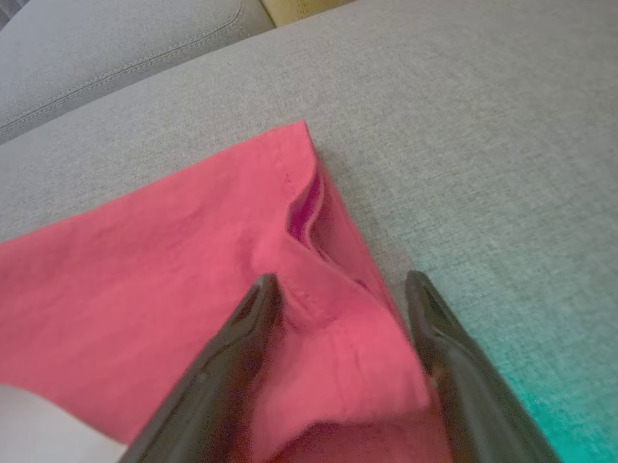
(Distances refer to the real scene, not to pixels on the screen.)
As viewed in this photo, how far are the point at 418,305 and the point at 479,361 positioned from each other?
22 mm

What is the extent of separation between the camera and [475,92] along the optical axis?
0.464ft

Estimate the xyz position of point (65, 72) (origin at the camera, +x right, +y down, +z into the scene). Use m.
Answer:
(-0.303, -0.199, 0.427)

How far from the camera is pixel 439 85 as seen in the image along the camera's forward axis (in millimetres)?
151

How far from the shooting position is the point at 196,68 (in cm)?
24.8

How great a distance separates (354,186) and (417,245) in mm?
37

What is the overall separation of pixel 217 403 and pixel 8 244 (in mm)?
127

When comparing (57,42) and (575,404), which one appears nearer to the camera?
(575,404)

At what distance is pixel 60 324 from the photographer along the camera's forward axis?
117 mm

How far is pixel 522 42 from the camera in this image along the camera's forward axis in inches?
6.24

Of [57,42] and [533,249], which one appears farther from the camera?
[57,42]

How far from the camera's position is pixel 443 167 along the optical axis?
120 mm

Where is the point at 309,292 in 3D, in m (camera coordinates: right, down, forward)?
(0.000, 0.019, 0.097)

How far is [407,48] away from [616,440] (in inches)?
7.55

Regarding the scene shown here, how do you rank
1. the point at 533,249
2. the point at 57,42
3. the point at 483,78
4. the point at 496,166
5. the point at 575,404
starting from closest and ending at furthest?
the point at 575,404
the point at 533,249
the point at 496,166
the point at 483,78
the point at 57,42

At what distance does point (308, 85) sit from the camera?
7.07 inches

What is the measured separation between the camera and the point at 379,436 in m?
0.074
